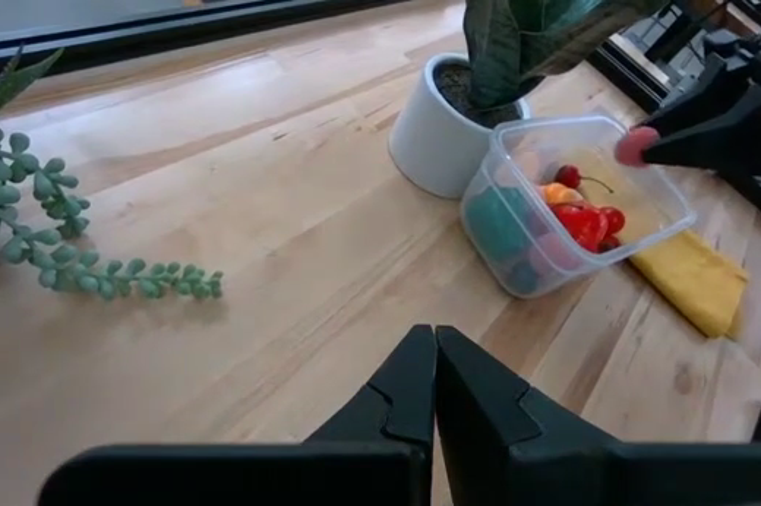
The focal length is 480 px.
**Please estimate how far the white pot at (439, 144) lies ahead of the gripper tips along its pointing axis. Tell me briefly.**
It's 27.4 centimeters.

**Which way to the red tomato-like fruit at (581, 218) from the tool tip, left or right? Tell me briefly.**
The red tomato-like fruit at (581, 218)? right.

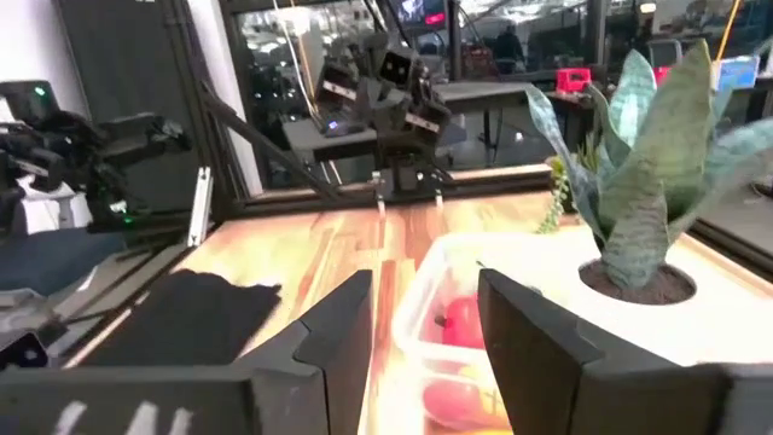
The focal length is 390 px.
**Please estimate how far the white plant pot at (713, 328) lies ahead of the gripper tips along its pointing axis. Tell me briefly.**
It's 19.5 centimeters.

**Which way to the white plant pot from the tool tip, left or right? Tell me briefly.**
The white plant pot? right.

